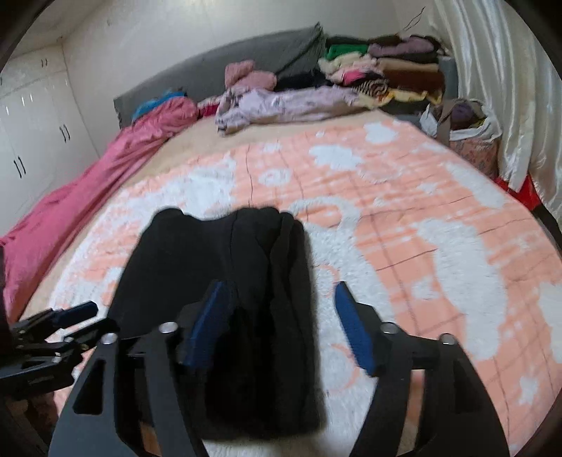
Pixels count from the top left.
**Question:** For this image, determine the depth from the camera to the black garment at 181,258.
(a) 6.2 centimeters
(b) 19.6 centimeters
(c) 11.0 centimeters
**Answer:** (b) 19.6 centimeters

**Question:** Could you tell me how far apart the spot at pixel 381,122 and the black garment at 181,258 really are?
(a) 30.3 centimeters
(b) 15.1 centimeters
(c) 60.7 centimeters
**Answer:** (c) 60.7 centimeters

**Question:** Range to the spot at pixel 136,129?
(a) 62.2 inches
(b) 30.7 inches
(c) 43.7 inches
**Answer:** (c) 43.7 inches

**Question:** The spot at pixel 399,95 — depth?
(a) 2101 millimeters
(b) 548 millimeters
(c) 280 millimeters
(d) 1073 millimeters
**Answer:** (d) 1073 millimeters

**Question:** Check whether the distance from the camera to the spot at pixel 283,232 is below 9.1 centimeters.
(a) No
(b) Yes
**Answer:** (a) No

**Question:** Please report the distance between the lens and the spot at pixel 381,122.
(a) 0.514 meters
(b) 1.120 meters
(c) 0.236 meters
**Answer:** (a) 0.514 meters

